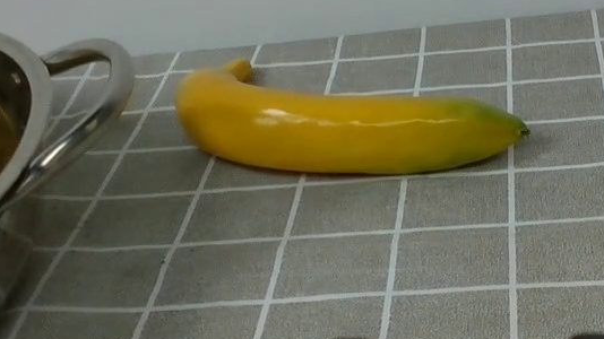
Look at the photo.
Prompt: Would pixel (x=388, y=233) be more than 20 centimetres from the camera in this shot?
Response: yes

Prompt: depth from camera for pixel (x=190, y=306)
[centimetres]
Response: approx. 42.3 centimetres

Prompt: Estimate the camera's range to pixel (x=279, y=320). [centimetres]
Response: approx. 40.5 centimetres

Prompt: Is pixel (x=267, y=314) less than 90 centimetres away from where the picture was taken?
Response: yes

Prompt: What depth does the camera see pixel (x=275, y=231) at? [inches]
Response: approx. 17.8 inches

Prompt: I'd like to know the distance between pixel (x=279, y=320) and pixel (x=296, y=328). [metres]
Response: approx. 0.009 metres

